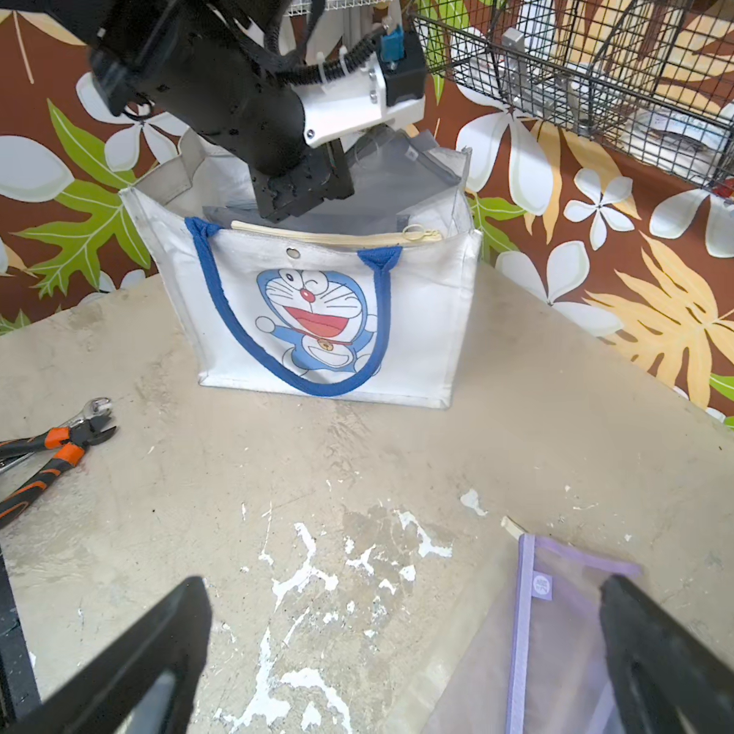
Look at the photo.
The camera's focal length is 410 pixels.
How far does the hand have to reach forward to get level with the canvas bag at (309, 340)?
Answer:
0.370 m
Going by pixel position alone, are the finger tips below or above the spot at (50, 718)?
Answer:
above
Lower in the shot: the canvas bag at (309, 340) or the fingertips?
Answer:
the fingertips
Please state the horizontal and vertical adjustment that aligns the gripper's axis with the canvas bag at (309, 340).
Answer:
left: 0.110 m, then down: 0.098 m
